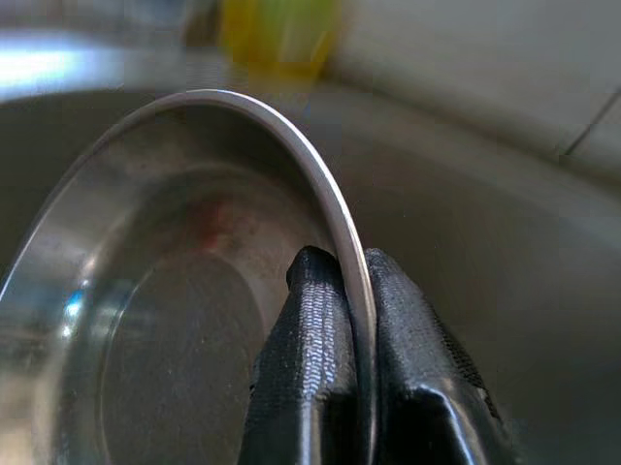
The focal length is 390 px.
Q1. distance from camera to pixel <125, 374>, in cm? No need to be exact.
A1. 16 cm from the camera.

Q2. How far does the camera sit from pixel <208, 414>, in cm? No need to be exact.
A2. I'd estimate 13 cm.

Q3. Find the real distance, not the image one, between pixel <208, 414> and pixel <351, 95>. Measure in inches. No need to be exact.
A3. Looks like 10 in.

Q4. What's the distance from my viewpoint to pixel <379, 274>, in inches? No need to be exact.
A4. Approximately 3 in.

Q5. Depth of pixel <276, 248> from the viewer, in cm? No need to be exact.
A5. Estimated at 13 cm.

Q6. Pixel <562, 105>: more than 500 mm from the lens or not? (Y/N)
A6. N

